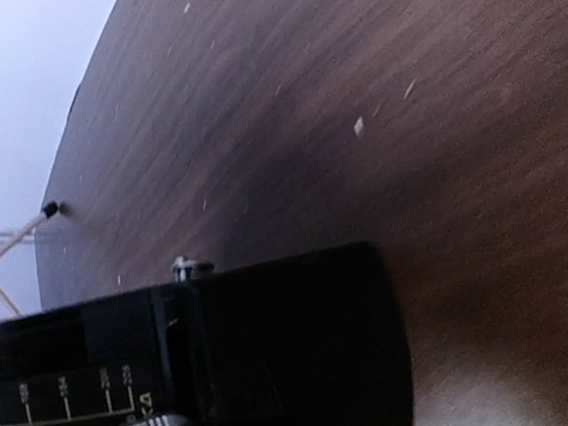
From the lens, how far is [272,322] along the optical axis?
0.322ft

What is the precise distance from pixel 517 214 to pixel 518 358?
0.128ft

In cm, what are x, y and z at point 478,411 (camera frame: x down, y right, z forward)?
(5.7, 5.8, 10.0)

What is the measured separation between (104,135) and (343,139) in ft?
0.985

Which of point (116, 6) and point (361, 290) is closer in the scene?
point (361, 290)

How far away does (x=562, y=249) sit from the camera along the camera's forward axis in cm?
8.7

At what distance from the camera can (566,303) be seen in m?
0.085

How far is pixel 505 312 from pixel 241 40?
17.0 centimetres

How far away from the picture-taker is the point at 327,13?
5.90 inches

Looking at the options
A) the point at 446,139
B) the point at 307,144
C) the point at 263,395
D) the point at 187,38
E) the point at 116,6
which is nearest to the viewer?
the point at 263,395

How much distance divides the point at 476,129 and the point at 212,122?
0.469 ft

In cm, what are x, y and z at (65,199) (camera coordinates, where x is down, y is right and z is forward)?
(-2.3, -30.6, 51.6)

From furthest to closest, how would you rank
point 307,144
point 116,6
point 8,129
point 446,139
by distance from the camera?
1. point 8,129
2. point 116,6
3. point 307,144
4. point 446,139

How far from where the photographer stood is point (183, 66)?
241 mm

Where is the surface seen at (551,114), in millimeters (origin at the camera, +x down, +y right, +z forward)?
(-27, 70, 89)

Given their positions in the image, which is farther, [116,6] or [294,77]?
[116,6]

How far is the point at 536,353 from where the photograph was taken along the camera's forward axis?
9.0 centimetres

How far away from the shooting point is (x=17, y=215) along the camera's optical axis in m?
0.759

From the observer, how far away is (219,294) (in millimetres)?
95

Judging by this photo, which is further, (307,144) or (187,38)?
(187,38)

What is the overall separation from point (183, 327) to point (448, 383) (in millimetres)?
80

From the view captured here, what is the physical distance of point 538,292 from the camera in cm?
9.1

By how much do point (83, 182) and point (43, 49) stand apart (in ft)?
0.579
